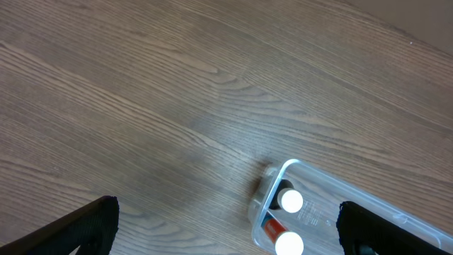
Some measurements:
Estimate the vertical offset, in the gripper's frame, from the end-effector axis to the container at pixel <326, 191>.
22.3cm down.
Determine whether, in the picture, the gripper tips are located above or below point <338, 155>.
Below.
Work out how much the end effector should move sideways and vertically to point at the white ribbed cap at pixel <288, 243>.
7.3cm to the right, 17.1cm down.
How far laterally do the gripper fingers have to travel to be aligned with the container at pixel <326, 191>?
18.5cm to the right.
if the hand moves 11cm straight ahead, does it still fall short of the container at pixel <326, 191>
Yes.
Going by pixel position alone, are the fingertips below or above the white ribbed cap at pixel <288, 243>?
Above.
